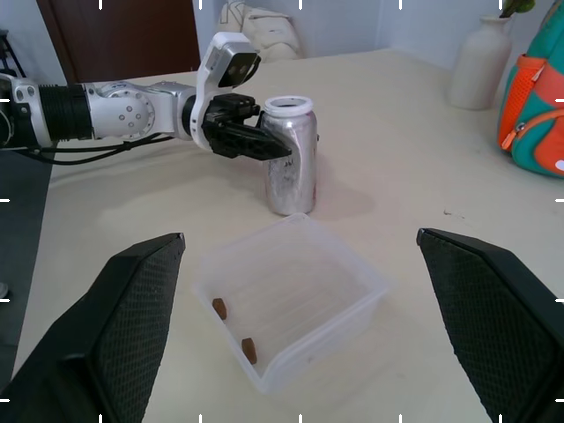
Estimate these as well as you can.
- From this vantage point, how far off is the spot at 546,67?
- 39.4 cm
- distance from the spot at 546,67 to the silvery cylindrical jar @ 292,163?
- 32.3 cm
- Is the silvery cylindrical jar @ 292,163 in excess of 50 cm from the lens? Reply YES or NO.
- NO
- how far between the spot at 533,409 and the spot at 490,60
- 63.5 cm
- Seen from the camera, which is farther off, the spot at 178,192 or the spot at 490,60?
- The spot at 490,60
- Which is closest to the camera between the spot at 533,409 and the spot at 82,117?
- The spot at 533,409
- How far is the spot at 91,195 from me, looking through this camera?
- 39.1 cm
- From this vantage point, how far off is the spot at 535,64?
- 40.0 cm
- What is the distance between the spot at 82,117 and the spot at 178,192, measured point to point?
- 12.0 cm
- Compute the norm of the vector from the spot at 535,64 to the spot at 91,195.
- 53.1 cm
